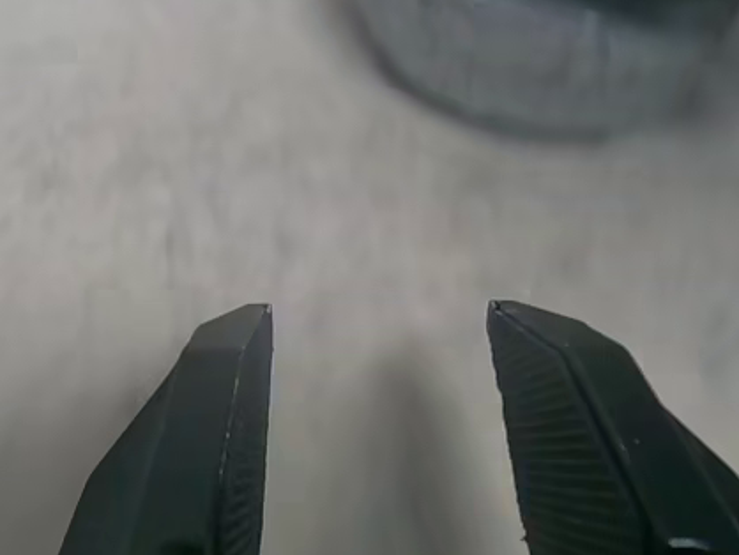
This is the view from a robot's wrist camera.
the grey round metal case @ (x=518, y=32) camera distance:
14.2 cm
depth reading for point (x=315, y=243):
13.0 cm
point (x=172, y=11) distance from lens:
16.3 cm
